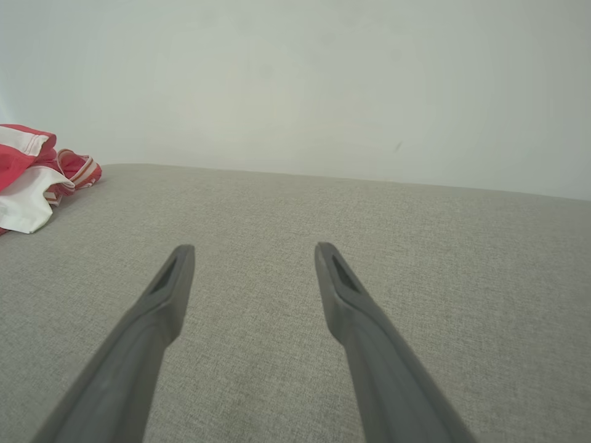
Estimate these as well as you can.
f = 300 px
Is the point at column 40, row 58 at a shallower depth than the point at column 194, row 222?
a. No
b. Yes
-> a
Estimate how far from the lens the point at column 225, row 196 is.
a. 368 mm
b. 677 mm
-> a
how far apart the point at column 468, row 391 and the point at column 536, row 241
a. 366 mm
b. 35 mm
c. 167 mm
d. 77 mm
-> c
